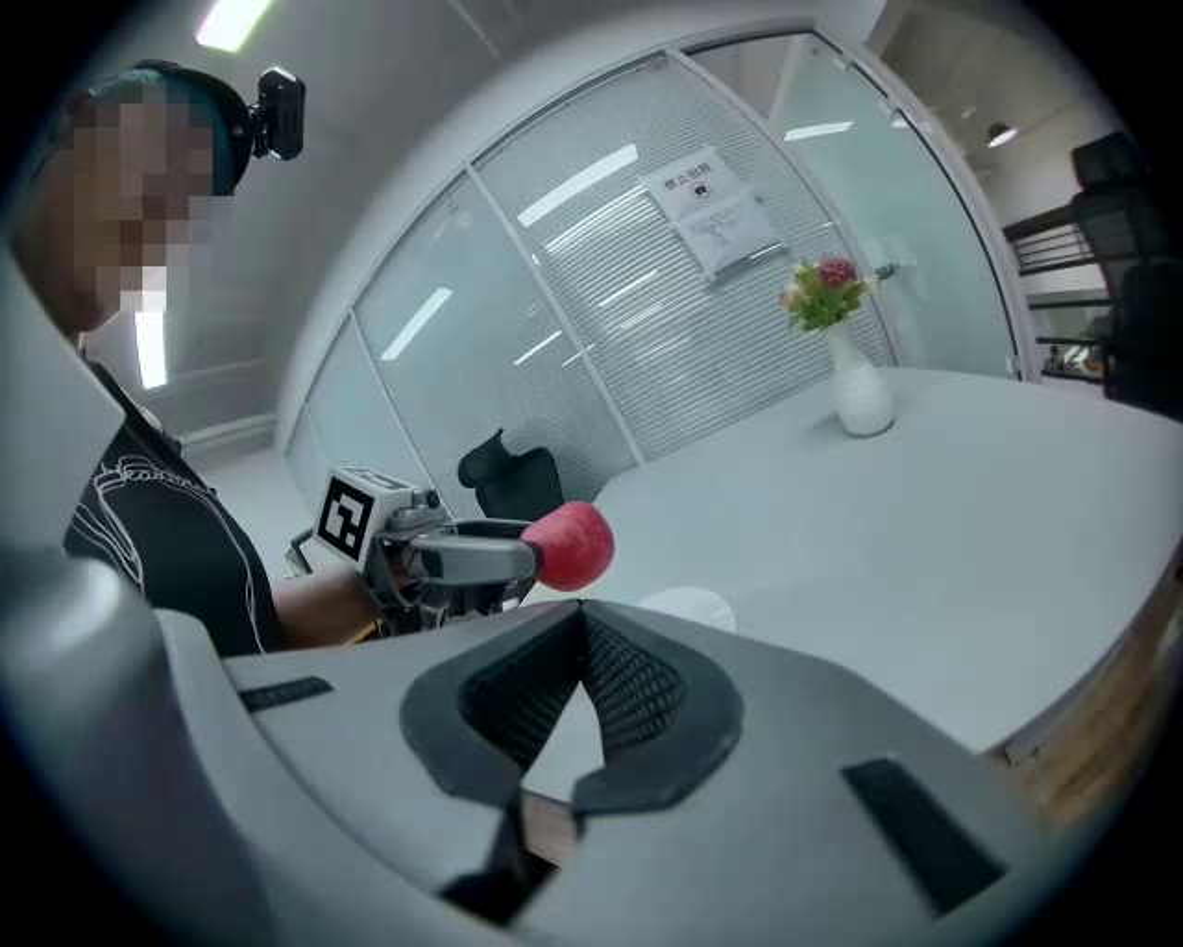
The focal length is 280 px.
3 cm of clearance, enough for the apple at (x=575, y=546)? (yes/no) no
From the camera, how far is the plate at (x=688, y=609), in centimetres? 30.8 cm
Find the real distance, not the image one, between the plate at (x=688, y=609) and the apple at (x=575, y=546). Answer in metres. 0.203 m
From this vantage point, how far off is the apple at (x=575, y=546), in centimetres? 20.1 cm
